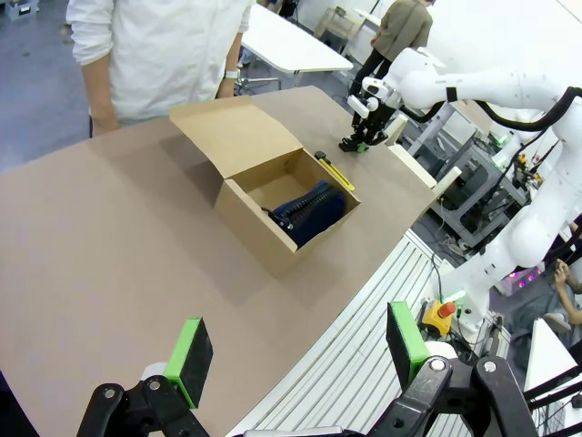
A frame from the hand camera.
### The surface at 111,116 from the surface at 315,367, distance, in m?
approx. 0.750 m

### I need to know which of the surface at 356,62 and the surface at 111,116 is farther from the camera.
the surface at 356,62

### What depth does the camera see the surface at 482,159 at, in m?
approx. 2.191 m

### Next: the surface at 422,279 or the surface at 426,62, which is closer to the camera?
the surface at 426,62

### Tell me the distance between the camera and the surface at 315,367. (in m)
approx. 0.659 m

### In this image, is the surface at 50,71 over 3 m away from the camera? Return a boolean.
false

